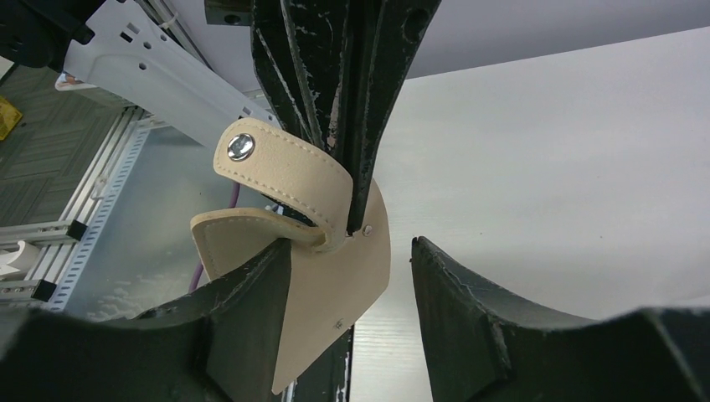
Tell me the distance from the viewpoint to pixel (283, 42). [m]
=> 0.129 meters
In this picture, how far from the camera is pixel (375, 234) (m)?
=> 0.167 meters
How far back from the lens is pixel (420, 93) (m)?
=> 0.589 meters
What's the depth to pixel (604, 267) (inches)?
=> 14.8 inches
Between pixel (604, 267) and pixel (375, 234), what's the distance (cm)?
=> 33.3 centimeters
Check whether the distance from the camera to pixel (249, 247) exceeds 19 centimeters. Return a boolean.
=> False
